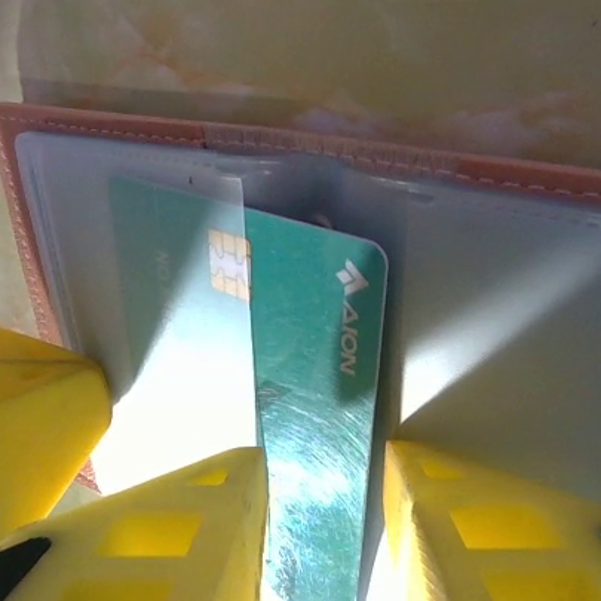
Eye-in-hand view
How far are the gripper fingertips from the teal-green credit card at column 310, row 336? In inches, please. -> Around 1 in to the teal-green credit card at column 310, row 336.
